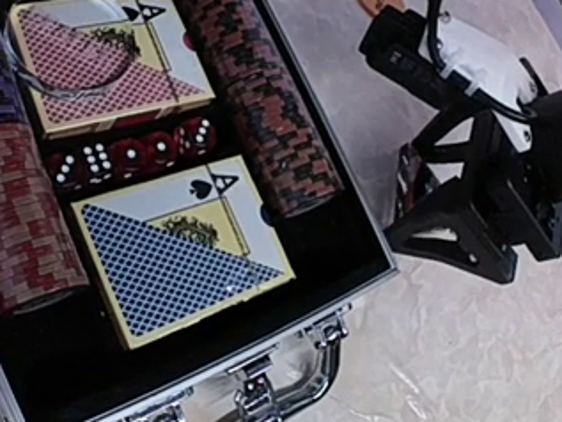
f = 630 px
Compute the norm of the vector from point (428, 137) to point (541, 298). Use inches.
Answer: Approx. 6.5 inches.
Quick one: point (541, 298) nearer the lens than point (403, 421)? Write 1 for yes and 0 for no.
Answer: 0
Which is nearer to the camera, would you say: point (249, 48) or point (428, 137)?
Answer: Point (249, 48).
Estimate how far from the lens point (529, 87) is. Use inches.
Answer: Approx. 11.8 inches.
